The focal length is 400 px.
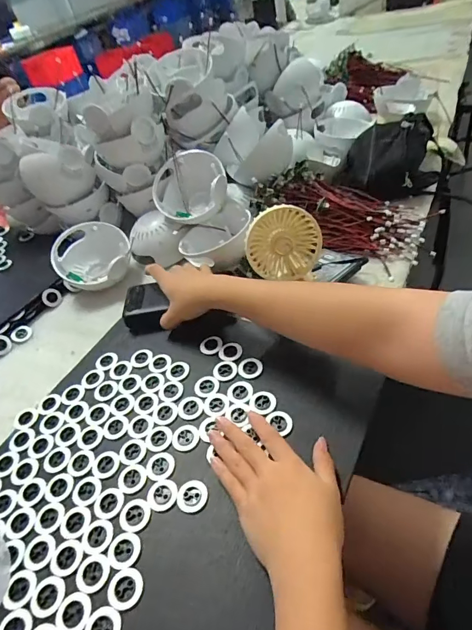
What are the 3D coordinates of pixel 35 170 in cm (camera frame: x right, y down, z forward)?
(-31.2, -22.5, 63.1)

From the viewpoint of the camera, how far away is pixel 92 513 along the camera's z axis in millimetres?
377

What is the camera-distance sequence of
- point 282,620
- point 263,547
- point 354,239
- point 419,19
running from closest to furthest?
point 282,620 → point 263,547 → point 354,239 → point 419,19

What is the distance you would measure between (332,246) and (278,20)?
1734mm

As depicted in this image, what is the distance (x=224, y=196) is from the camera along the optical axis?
2.007ft

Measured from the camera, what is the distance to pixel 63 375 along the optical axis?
520mm

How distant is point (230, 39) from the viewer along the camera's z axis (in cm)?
71.1

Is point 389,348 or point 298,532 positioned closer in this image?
point 298,532

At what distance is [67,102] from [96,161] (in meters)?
0.233

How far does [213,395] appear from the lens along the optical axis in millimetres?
450

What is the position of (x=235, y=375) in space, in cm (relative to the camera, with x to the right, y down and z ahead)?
(0.0, 7.0, 46.6)

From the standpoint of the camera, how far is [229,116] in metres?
0.671

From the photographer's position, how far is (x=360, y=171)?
0.703 metres

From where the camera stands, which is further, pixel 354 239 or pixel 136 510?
pixel 354 239

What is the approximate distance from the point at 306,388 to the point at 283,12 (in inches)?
77.22

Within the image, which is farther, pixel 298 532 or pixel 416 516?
pixel 416 516

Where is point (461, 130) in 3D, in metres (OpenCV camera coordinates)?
(1.052, -0.860, 1.884)

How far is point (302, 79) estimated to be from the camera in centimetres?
79.0

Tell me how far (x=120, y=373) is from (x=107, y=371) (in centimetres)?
2.1

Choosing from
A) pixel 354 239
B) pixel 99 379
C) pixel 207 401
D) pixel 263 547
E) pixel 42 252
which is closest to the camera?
pixel 263 547

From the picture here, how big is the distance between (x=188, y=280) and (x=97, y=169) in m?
0.306

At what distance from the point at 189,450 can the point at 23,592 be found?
0.176m

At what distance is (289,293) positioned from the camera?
40.4 cm
